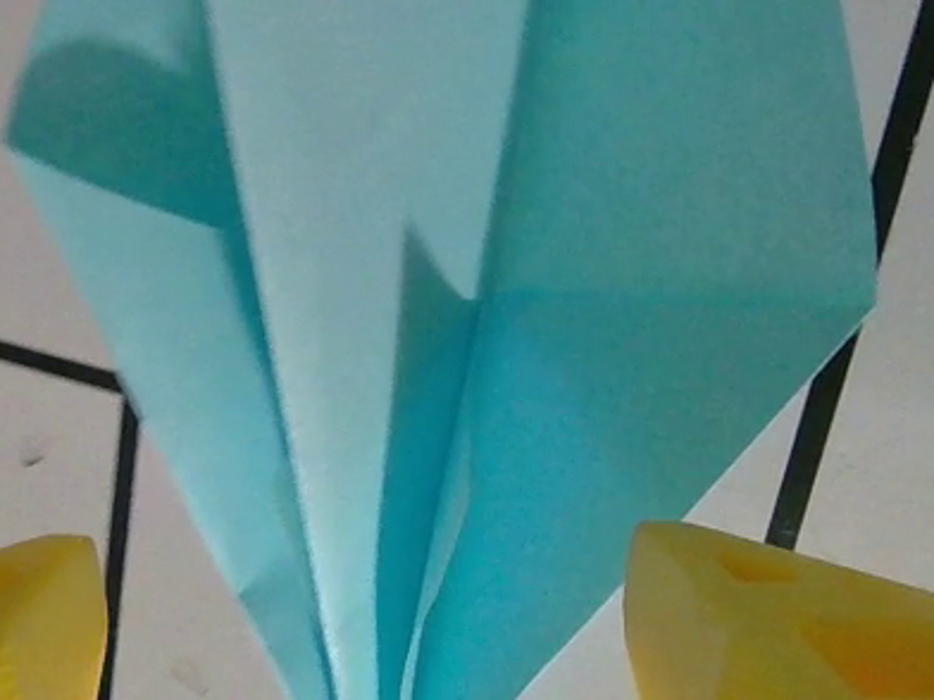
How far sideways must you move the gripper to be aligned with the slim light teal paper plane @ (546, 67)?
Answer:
right: 0.9 inches
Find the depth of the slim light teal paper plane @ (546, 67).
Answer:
4.6 inches
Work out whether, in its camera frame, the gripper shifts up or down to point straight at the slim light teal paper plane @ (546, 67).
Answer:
up
